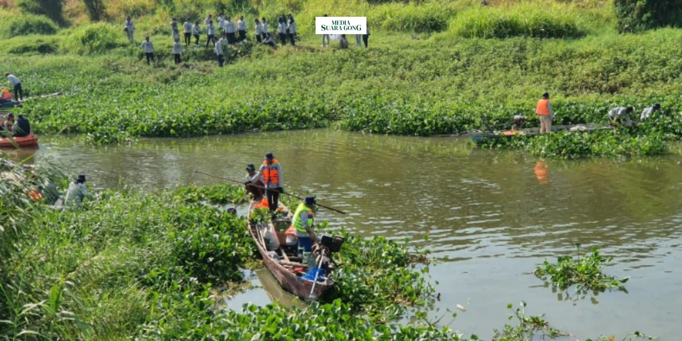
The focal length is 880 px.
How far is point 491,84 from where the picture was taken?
1203 inches

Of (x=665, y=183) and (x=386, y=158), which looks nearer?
(x=665, y=183)

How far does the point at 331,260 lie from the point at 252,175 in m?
4.82

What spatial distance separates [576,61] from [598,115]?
6695 millimetres

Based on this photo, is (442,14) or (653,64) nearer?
(653,64)

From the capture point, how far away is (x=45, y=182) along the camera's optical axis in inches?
340

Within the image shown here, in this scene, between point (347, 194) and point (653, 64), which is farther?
point (653, 64)

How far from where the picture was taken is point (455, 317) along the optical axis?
11844 mm

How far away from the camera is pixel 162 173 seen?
71.3 ft

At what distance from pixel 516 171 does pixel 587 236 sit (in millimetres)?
5534

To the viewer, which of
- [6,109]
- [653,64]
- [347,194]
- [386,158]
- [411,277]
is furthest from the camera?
[653,64]

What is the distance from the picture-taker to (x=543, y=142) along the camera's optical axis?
74.8ft

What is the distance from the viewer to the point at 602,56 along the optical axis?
31.4 metres

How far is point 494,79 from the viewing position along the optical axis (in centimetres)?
3092

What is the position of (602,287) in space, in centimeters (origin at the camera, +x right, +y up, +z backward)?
(385, -172, -1290)

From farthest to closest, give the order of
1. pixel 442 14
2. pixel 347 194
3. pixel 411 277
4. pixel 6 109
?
1. pixel 442 14
2. pixel 347 194
3. pixel 411 277
4. pixel 6 109

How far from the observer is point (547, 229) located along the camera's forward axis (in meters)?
16.1

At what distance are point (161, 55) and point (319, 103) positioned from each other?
11.6 m

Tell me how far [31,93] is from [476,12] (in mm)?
18305

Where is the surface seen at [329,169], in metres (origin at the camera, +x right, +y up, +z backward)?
(-0.30, 0.02, -22.02)

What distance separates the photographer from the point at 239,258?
14.3m

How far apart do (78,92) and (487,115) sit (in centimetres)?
1589

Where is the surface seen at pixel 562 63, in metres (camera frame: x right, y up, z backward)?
(7.99, 3.86, -31.58)
